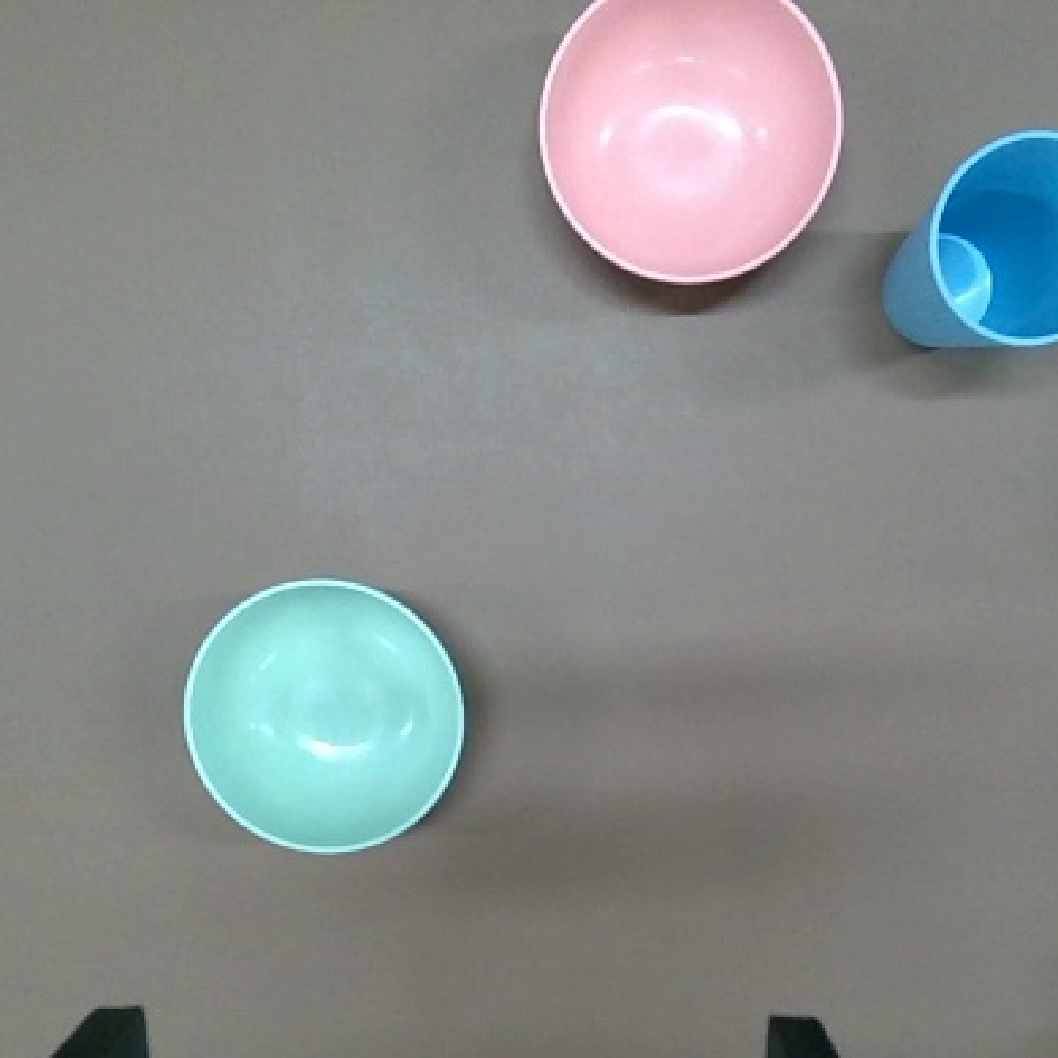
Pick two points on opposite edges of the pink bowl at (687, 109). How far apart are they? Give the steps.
Physical span ≈ 13.5 cm
Edge pixels: (541, 142), (839, 142)
Span in the image = 839 − 541 = 298 px
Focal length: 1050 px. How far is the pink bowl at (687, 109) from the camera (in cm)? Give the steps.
Depth = focal length × physical span ÷ span in the image = 1050 × 13.5 ÷ 298 = 47.6 cm
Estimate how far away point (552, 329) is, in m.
0.532
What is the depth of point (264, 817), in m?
0.531
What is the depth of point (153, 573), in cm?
55.3
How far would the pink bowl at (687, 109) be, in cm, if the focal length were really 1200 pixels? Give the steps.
Depth = focal length × physical span ÷ span in the image = 1200 × 13.5 ÷ 298 = 54.4 cm
